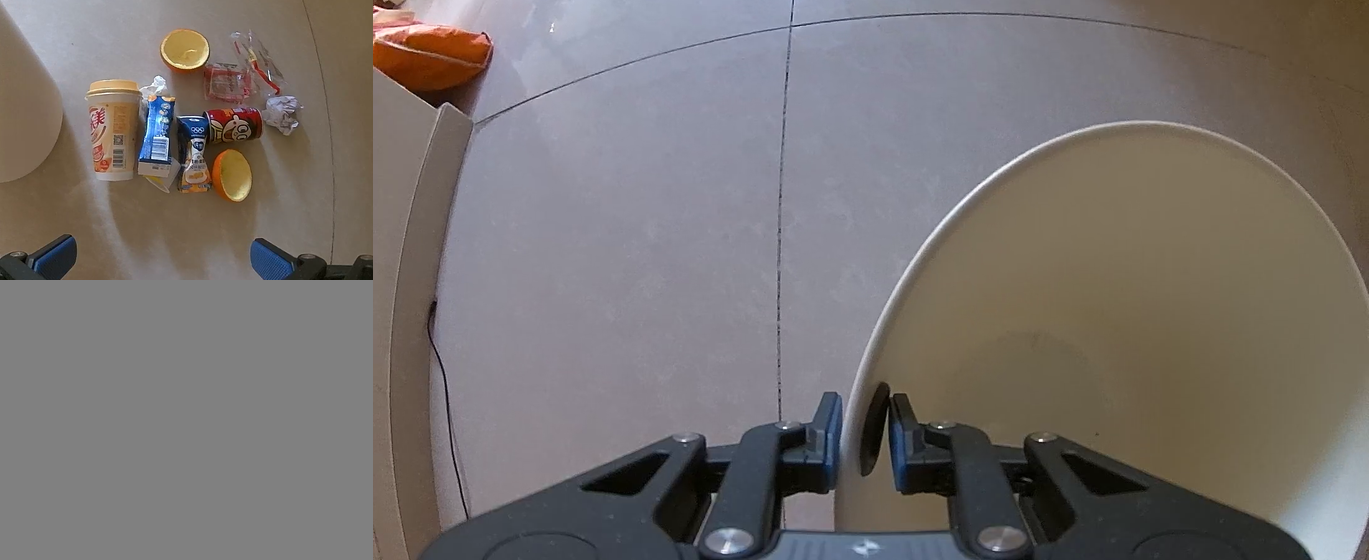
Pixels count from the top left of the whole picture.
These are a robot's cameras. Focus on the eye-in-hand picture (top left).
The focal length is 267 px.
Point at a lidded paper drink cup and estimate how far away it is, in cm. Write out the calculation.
Pixel: (112, 131)
Opposite edges: (111, 79), (120, 181)
Apparent span = √((120 - 111)² + (181 - 79)²) = 102 px
Real span ≈ 14.1 cm
Distance = focal length × real span / apparent span = 267 × 14.1 / 102 = 36.9 cm
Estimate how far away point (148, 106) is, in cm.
38.4
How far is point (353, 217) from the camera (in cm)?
44.5
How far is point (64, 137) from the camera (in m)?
0.407
